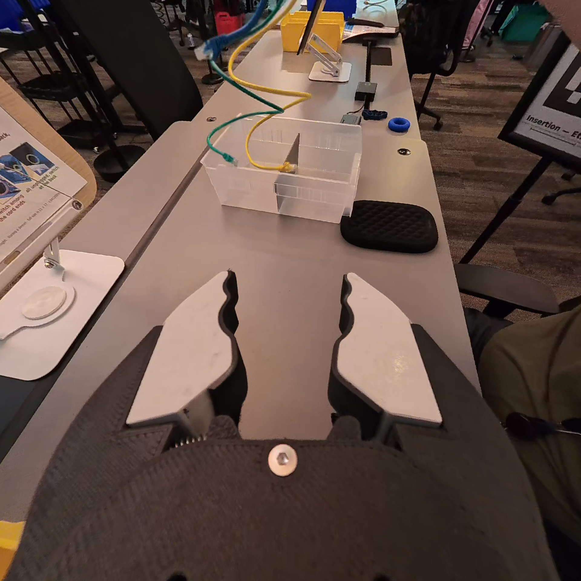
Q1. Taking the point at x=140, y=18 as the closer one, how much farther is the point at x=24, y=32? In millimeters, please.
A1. Around 609mm.

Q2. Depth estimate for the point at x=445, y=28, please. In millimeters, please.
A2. Around 1477mm.

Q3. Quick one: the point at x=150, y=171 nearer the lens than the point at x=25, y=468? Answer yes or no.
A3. No.

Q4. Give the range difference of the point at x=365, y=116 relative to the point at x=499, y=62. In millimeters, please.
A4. Around -2122mm.

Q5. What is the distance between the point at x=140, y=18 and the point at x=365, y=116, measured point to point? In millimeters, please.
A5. Around 827mm.

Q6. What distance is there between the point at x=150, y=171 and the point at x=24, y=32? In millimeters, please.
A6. Around 1898mm.

